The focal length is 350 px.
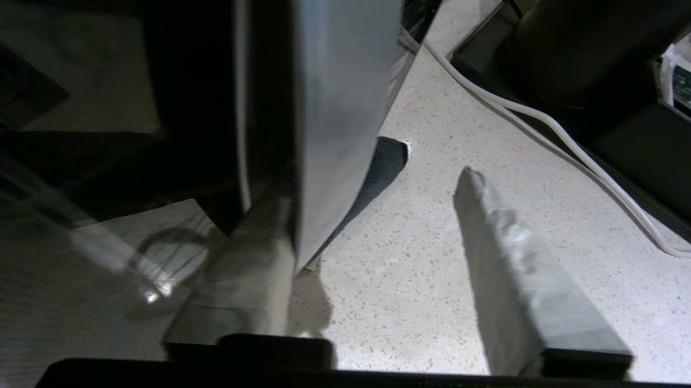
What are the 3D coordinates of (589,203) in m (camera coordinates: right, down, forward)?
(0.248, 0.009, 0.350)

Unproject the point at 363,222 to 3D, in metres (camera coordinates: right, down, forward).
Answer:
(0.014, 0.023, 0.289)

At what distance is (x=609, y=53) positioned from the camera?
320mm

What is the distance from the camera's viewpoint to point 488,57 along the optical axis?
398 mm

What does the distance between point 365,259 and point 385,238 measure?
26 millimetres

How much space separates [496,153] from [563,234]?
99 mm

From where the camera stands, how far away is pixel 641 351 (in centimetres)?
29.5

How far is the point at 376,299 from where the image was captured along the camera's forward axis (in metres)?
0.26

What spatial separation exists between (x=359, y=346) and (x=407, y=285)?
59 millimetres

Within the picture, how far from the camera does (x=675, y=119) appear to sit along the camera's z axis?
0.31 meters

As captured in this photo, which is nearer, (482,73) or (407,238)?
(407,238)

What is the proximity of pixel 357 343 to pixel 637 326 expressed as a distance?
25.8cm

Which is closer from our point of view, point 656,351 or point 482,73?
point 656,351

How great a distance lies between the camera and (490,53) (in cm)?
40.1

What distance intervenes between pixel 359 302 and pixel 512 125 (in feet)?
0.83

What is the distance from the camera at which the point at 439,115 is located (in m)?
0.35

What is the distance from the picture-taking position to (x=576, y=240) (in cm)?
32.8

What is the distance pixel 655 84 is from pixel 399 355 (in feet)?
1.07

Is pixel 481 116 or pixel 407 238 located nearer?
pixel 407 238

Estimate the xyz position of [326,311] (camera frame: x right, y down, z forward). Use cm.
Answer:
(-1.5, 8.6, 25.4)

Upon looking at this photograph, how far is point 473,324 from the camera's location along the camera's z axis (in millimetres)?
271
